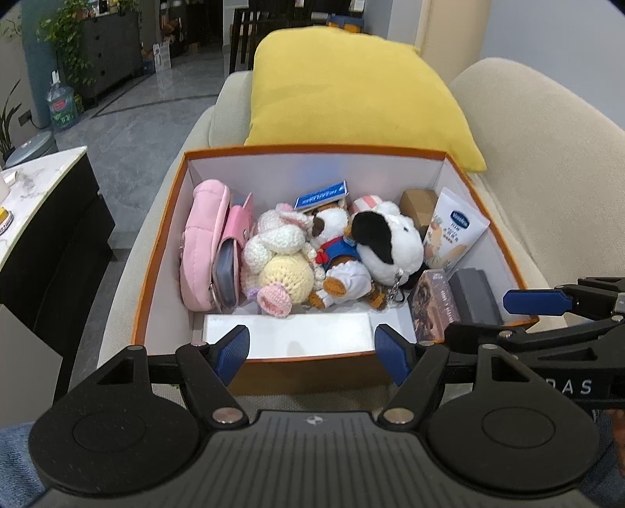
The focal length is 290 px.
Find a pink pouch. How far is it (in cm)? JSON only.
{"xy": [203, 250], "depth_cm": 23.4}
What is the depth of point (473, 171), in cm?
47.5
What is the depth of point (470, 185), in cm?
26.2
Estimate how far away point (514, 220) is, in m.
0.448
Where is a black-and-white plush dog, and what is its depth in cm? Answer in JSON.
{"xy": [386, 242], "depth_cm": 26.2}
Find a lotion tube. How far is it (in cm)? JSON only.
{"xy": [453, 234], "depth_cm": 26.8}
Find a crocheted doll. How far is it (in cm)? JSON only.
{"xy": [281, 258], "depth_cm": 25.6}
